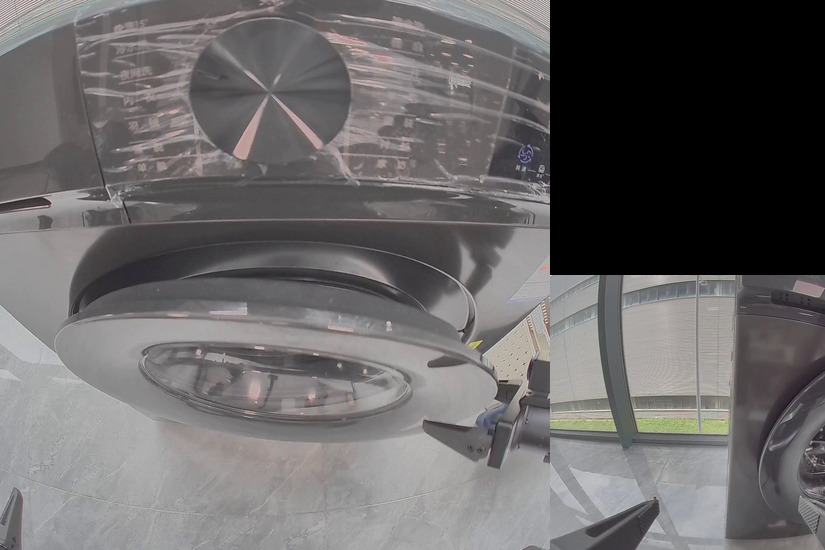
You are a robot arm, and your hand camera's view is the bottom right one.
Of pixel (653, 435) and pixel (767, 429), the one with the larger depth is pixel (653, 435).
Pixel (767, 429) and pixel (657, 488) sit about 729 millimeters from each other.
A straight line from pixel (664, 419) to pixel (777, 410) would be 1032 millimeters long.
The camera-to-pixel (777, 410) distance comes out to 230 millimeters.
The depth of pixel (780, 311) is 171 millimeters.
